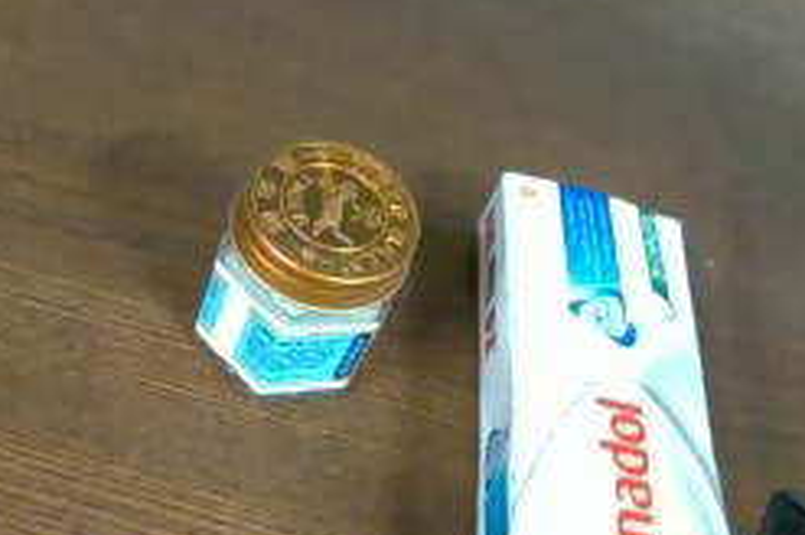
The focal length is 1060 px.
**Question:** How far should the jaws open to grab the round gold-coloured disc seen at column 327, row 210?
A. 3.8 cm
B. 7.0 cm
**Answer:** A. 3.8 cm

**Question:** Work out how far the round gold-coloured disc seen at column 327, row 210 is from the camera's viewpoint.
A. 22.5 cm
B. 34.4 cm
**Answer:** A. 22.5 cm

